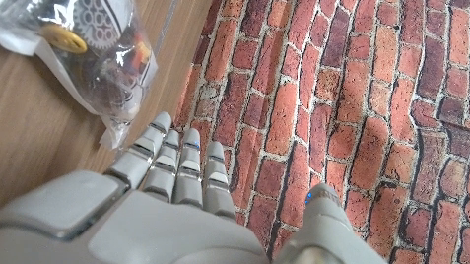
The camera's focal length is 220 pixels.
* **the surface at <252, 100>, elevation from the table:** 19.1 centimetres
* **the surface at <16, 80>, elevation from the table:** 0.0 centimetres
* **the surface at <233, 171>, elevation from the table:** 18.7 centimetres
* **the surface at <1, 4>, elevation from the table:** 2.0 centimetres
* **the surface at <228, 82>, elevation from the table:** 11.7 centimetres
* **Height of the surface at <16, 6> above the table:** 2.2 centimetres
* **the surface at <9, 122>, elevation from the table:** 0.0 centimetres
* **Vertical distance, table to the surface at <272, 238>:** 31.6 centimetres
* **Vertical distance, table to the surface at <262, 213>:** 28.0 centimetres
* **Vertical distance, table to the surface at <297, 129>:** 31.5 centimetres
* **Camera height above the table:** 12.3 centimetres
